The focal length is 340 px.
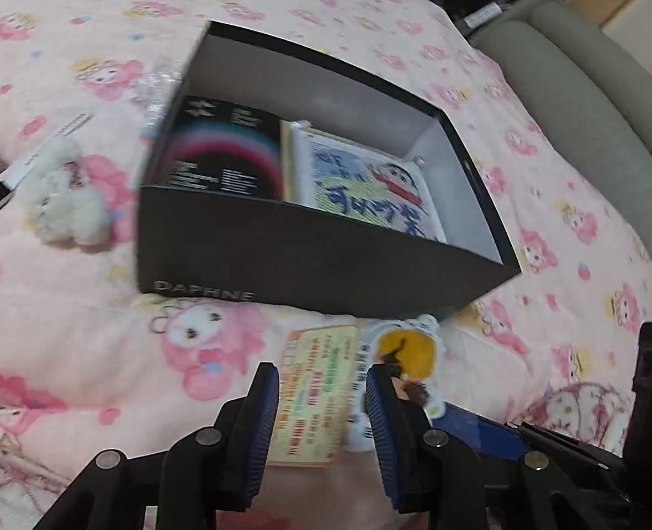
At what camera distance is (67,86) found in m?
0.25

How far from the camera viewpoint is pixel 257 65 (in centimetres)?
30.3

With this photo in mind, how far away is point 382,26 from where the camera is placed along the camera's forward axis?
2.474 feet

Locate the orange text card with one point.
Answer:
(316, 396)

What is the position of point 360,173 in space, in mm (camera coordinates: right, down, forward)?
(35, -93, 335)

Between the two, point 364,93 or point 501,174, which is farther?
point 501,174

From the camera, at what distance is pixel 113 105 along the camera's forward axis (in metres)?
0.27

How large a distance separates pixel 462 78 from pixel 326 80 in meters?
0.56

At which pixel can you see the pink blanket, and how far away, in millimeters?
(46, 324), 153 millimeters

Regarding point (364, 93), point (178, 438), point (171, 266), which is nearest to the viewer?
point (178, 438)

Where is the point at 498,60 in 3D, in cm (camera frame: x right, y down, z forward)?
(64.9, -78.5, 99.0)

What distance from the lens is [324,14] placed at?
2.078ft

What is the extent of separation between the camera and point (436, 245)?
8.57 inches

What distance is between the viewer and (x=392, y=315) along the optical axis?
0.965ft

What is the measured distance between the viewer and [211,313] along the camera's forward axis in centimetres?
21.3

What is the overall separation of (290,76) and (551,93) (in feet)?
3.24

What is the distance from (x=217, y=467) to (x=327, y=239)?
14.7cm

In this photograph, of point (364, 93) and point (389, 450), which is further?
point (364, 93)

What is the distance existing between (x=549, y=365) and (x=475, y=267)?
204 mm
